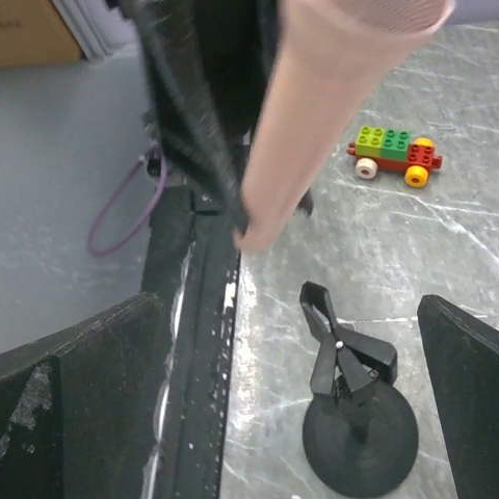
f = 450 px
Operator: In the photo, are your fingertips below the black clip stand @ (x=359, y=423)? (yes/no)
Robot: no
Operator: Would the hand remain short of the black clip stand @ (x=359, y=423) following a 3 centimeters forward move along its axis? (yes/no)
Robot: yes
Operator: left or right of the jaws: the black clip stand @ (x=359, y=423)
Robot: right
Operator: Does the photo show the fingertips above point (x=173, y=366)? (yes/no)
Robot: yes
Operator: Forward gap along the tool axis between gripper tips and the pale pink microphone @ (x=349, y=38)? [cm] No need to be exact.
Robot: 4 centimeters
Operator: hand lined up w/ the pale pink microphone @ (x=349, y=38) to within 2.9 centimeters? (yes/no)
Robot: no
